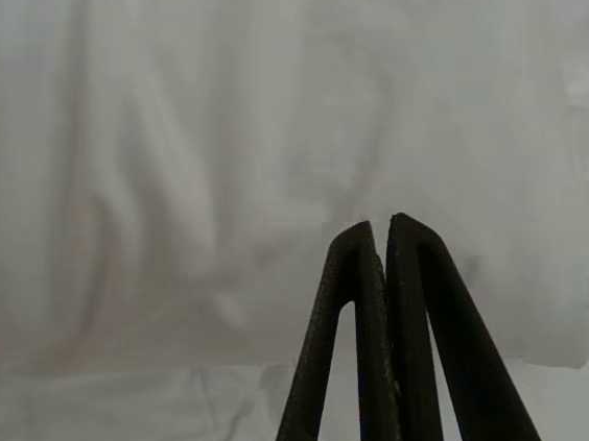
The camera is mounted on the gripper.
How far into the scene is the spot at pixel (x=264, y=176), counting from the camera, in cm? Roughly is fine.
19 cm.
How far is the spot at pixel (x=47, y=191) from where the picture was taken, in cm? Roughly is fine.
18 cm.
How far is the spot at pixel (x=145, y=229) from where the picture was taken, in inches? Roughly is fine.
7 in.
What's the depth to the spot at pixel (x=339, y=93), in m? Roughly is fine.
0.19 m.
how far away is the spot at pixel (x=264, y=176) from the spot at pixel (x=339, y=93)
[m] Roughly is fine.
0.03 m.
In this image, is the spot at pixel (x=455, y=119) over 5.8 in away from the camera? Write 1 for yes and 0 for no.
1
